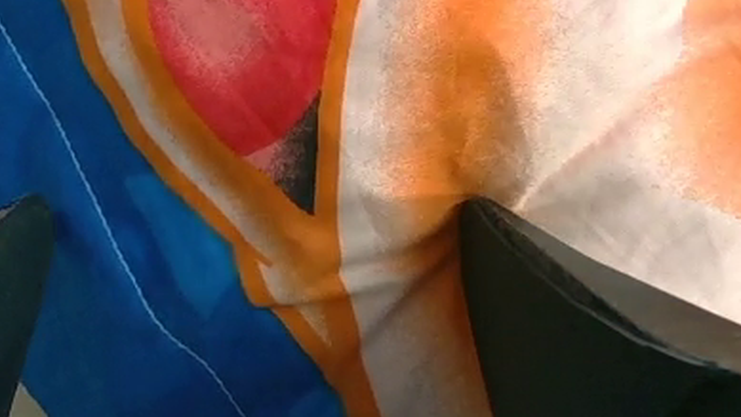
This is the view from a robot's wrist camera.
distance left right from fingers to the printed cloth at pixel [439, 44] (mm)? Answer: Looks like 35 mm right.
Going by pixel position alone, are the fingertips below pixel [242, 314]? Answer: No.
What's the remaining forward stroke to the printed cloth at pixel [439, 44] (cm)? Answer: Approximately 2 cm.
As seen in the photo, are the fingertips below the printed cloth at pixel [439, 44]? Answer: Yes.
